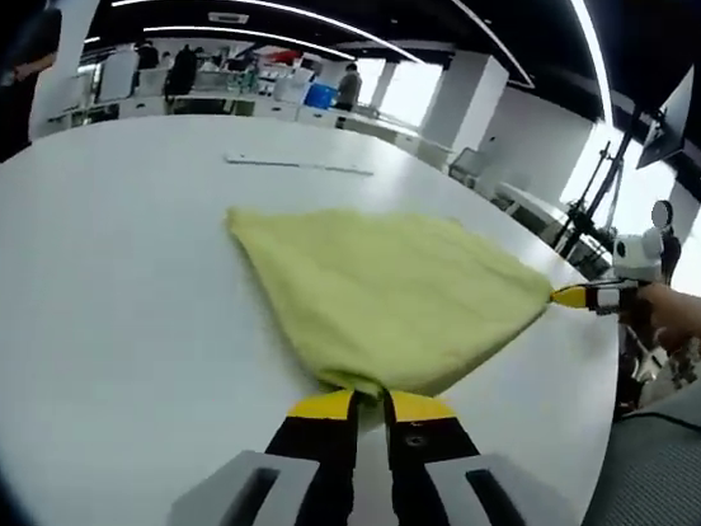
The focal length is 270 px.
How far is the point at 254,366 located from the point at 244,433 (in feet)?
0.129

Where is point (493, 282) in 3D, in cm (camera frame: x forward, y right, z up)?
(28.5, 16.8, -2.2)

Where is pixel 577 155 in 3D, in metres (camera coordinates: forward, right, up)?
(3.115, 3.822, 1.934)

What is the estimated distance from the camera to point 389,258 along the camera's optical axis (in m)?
0.257

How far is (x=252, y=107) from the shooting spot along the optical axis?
1925mm

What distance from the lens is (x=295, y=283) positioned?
0.602ft

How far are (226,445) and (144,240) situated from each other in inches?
7.00

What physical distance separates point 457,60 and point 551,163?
8.045 feet

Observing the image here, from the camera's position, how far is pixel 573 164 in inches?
126.15

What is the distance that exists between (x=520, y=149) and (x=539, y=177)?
0.658 meters

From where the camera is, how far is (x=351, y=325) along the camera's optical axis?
16.3 centimetres

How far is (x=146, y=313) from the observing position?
0.130m

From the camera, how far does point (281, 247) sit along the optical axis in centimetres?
22.2

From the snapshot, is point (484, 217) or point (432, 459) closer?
point (432, 459)

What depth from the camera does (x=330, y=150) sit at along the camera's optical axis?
61.7 centimetres

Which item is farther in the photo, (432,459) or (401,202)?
(401,202)

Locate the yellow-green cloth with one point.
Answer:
(382, 299)

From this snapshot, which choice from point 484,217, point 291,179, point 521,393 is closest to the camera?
point 521,393

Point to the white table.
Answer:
[103, 330]
